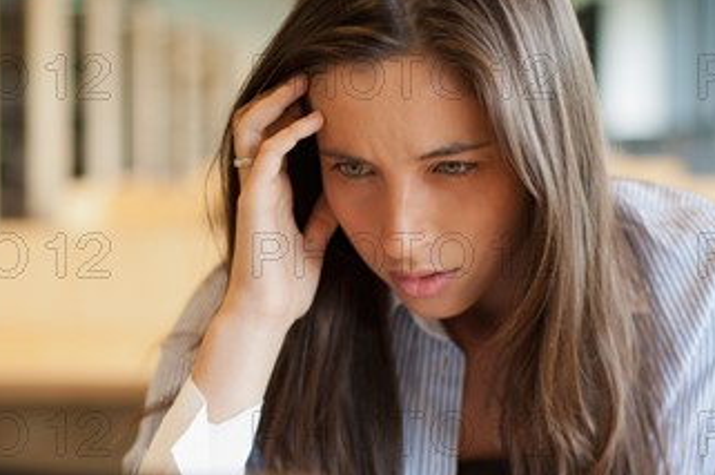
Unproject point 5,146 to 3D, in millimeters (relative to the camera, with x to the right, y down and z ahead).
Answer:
(-2477, -639, 11827)

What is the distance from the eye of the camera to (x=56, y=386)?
9.48ft

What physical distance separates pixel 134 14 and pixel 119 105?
51.0 inches

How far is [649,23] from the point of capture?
69.0 feet

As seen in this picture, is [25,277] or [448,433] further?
[25,277]

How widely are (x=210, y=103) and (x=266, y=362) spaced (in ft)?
75.3

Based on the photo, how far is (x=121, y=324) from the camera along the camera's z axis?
3593 millimetres

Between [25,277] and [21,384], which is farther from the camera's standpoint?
[25,277]

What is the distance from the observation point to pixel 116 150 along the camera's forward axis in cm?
1555

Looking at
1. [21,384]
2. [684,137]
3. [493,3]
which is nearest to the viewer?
[493,3]

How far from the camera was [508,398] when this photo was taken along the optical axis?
149cm

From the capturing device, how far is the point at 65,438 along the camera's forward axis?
3.47 metres

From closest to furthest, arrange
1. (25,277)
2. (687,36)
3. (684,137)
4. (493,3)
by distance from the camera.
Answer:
(493,3) < (25,277) < (684,137) < (687,36)

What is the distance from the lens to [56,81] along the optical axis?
1217 cm

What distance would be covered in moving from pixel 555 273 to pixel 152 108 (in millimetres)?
17259

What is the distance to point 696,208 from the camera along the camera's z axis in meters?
1.56

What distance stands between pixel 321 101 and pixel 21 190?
10668 mm

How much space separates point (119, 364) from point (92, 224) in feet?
8.52

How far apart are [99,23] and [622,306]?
43.7 feet

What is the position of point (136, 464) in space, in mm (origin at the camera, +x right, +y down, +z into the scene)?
(-201, 207, 1504)

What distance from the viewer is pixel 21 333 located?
3.50 metres

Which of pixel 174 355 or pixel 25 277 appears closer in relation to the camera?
pixel 174 355

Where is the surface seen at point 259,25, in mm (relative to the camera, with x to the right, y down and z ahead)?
(-1411, -3062, 24122)
